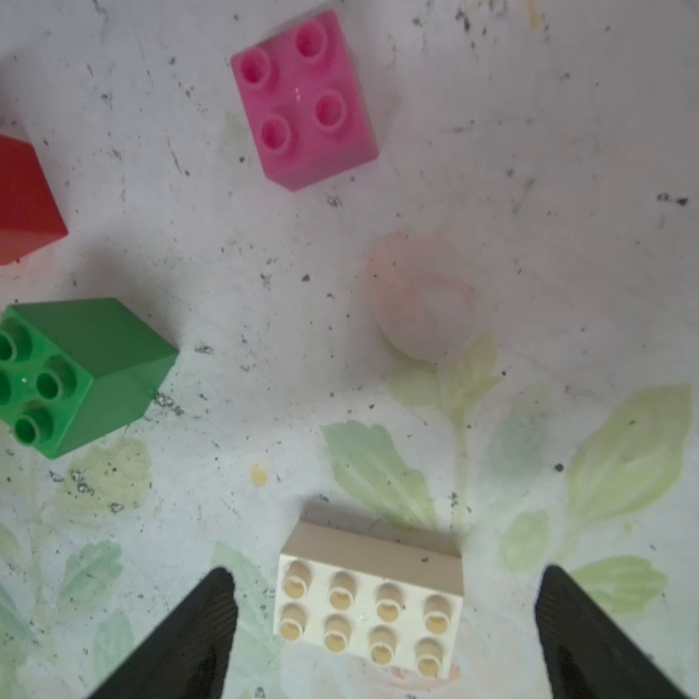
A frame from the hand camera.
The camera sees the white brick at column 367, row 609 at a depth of 14.0 cm.
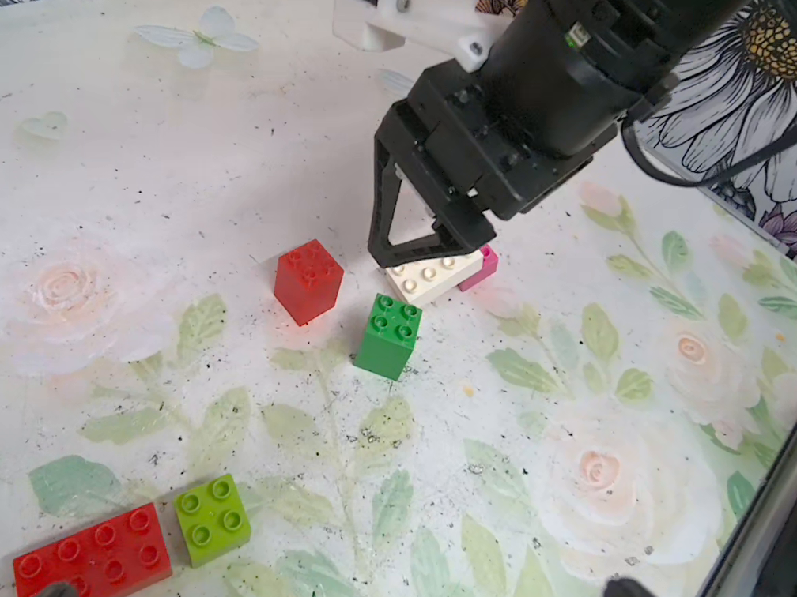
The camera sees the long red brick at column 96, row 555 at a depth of 24.7 cm.
